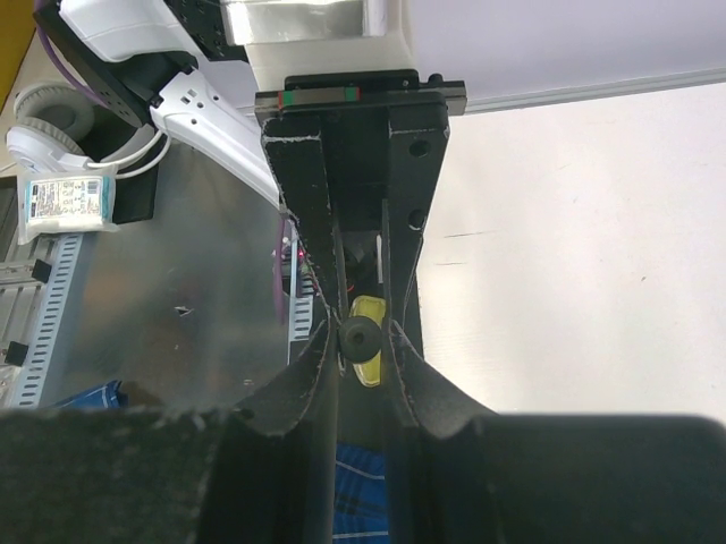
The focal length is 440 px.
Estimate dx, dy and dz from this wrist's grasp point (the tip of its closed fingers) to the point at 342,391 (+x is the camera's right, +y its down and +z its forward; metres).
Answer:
(-0.025, 0.116, 0.370)

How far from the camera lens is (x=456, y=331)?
1.755 ft

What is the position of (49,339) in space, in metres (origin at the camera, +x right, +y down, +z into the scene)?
(-0.438, 0.086, 0.609)

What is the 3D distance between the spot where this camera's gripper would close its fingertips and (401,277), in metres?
0.053

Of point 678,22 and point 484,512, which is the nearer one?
point 484,512

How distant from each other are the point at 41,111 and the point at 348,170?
0.697m

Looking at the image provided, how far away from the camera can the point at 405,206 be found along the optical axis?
0.591 feet

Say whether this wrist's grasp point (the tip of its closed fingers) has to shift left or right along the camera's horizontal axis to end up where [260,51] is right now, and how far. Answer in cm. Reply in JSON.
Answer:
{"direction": "left", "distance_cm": 3.4}

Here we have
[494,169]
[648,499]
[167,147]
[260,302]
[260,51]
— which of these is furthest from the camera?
[167,147]

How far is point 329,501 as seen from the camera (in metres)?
0.084

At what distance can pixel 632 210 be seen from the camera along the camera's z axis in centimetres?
56.6

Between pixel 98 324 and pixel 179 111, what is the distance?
34.7 centimetres

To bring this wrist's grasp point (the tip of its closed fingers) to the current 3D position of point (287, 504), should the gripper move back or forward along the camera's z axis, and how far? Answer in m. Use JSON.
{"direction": "back", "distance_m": 0.093}

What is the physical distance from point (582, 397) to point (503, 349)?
97 mm

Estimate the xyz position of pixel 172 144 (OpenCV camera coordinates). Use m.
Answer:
(-0.316, -0.220, 0.726)

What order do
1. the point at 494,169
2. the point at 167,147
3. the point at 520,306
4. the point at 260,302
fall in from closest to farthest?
the point at 520,306
the point at 260,302
the point at 494,169
the point at 167,147

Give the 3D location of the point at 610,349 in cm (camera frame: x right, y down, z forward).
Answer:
(28.0, 8.2, 49.9)

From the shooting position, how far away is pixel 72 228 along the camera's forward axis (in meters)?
0.627

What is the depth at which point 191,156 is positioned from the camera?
70.8cm

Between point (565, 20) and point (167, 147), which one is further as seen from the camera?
point (167, 147)

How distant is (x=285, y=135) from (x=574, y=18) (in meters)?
0.613

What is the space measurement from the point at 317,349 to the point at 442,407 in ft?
0.145

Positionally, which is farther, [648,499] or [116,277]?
[116,277]

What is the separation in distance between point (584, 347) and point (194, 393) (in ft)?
1.538

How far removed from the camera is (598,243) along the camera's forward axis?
55.5 cm

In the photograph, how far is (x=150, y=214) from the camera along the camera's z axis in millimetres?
661

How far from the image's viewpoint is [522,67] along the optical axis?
65.3 centimetres
